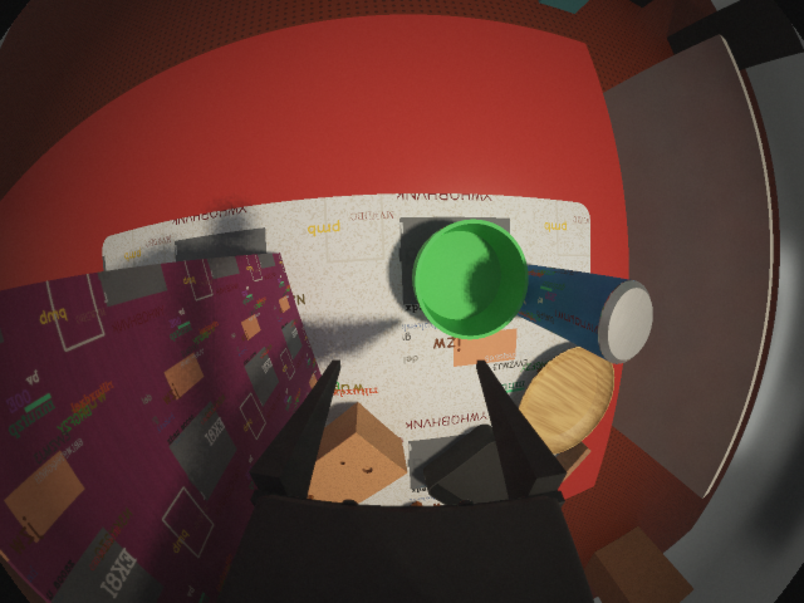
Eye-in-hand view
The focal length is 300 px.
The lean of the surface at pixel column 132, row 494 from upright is 0 deg.
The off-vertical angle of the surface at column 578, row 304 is 0 deg.
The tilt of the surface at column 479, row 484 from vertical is 90 deg.
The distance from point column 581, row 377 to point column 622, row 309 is 8 inches.
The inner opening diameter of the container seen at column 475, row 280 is 3 inches.
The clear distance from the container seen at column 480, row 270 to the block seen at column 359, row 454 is 4 inches.
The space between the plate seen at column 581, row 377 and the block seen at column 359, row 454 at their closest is 5 inches.
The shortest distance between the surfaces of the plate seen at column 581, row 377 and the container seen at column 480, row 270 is 3 inches.
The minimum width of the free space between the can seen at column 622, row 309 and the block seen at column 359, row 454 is 7 inches.
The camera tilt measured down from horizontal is 78 deg.
